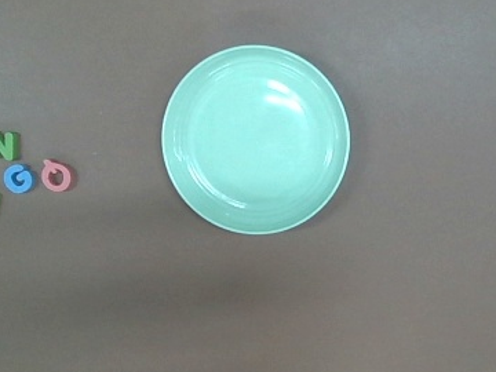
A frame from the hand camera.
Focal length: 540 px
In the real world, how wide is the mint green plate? Around 0.197 meters across.
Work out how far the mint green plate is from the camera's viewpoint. I'd estimate 0.581 meters.
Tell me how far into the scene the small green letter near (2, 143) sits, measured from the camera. 0.584 meters, roughly.
